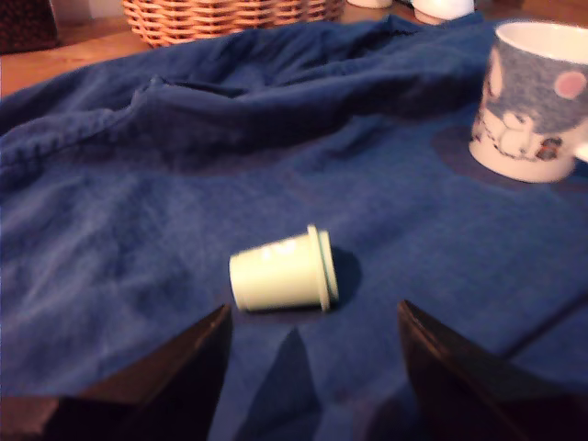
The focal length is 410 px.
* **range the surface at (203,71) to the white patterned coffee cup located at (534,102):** 22.1 centimeters
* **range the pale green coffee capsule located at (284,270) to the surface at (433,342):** 7.9 centimeters
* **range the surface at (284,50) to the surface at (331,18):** 8.4 centimeters
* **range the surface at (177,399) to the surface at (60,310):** 10.2 centimeters
